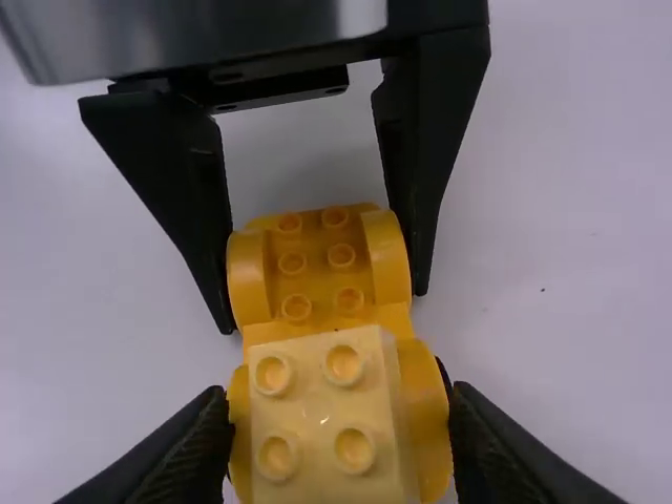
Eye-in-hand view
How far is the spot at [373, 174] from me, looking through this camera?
roughly 0.184 m
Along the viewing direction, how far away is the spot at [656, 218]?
roughly 0.161 m
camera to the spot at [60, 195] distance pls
roughly 0.191 m
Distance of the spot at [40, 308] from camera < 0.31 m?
yes
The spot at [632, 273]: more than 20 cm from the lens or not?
no
